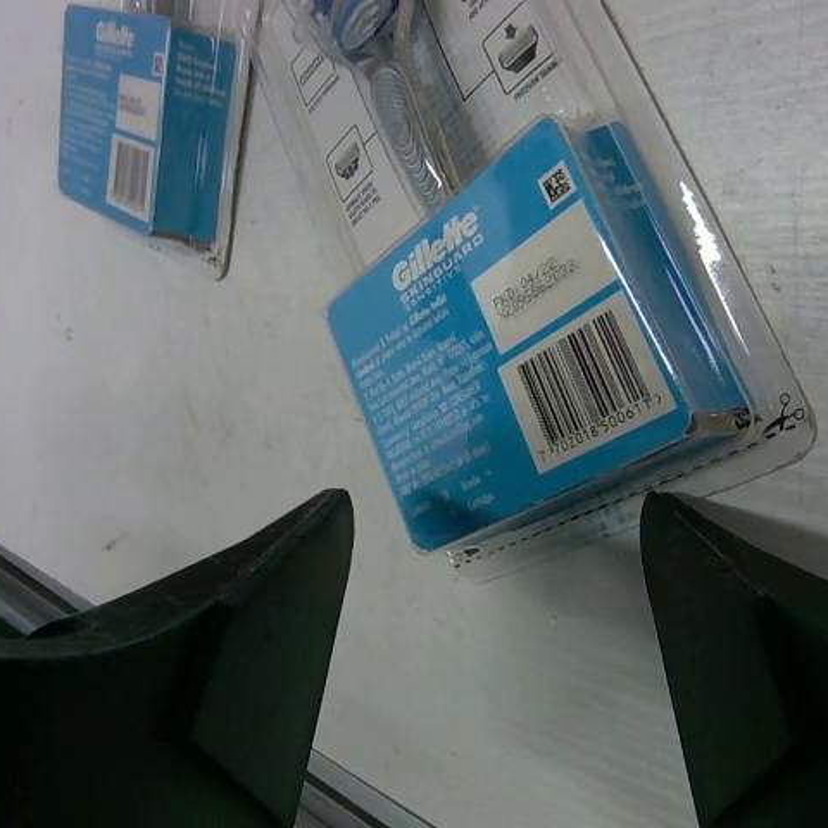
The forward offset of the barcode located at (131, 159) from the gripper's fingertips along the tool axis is 0.14 meters.
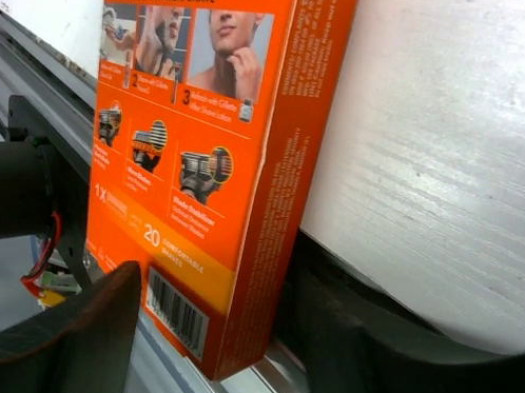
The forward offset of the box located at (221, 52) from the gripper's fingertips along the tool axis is 0.02 meters.
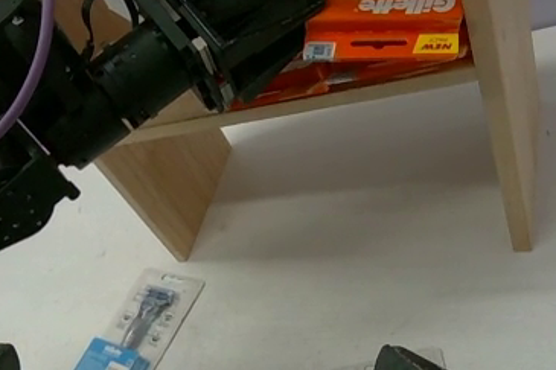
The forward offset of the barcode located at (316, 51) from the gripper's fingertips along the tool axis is 0.30 meters.
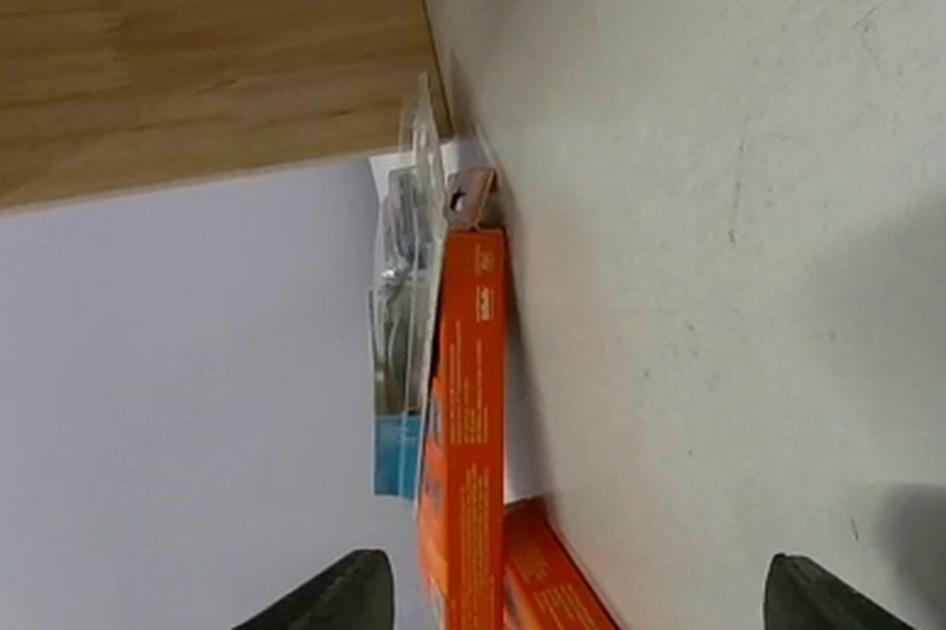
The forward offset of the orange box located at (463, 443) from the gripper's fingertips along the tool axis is 0.16 meters.
